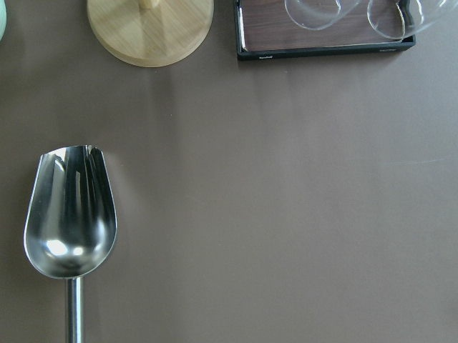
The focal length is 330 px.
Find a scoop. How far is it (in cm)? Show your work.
Position in the image: (70, 224)
Edges: (24, 233), (111, 250)
Span in pixels = √((111 − 24)² + (250 − 233)²) = 89 px
True span ≈ 9.4 cm
Depth = focal length × true span ÷ span in pixels = 330 × 9.4 ÷ 89 = 34.9 cm
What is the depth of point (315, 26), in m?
0.398
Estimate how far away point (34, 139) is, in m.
0.389
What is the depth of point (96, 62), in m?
0.396
